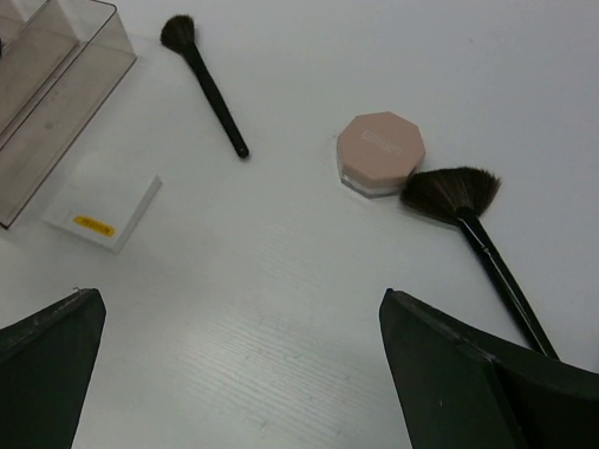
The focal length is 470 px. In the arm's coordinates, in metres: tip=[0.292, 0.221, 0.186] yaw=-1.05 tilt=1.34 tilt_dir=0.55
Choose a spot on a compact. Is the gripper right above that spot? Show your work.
Compact: at (378, 153)
Going straight down, the gripper lands at: (278, 392)
Gap right in the picture ≈ 0.084 m
Gap up in the picture ≈ 0.169 m
Picture right, in the arm's axes = (cos(yaw), sin(yaw)) = (cos(-1.05), sin(-1.05)) = (0.498, -0.867)
Picture up, in the arm's axes = (-sin(yaw), cos(yaw)) = (0.867, 0.498)
Move = gap right × picture right + gap up × picture up = 0.084 × (0.498, -0.867) + 0.169 × (0.867, 0.498) = (0.188, 0.011) m
Target = tip + move = (0.292, 0.221) + (0.188, 0.011) = (0.480, 0.232) m
Distance to move = √(0.188² + 0.011²) = 0.188 m
Lined up (within 0.02 m)? 0.188 ≥ 0.02, so no
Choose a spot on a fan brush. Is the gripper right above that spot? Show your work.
Fan brush: at (473, 220)
Going straight down, the gripper lands at: (278, 392)
Gap right in the picture ≈ 0.147 m
Gap up in the picture ≈ 0.116 m
Picture right, in the arm's axes = (cos(yaw), sin(yaw)) = (cos(-1.05), sin(-1.05)) = (0.498, -0.867)
Picture up, in the arm's axes = (-sin(yaw), cos(yaw)) = (0.867, 0.498)
Move = gap right × picture right + gap up × picture up = 0.147 × (0.498, -0.867) + 0.116 × (0.867, 0.498) = (0.174, -0.070) m
Target = tip + move = (0.292, 0.221) + (0.174, -0.070) = (0.466, 0.151) m
Distance to move = √(0.174² + (-0.070)²) = 0.188 m
Lined up (within 0.02 m)? 0.188 ≥ 0.02, so no
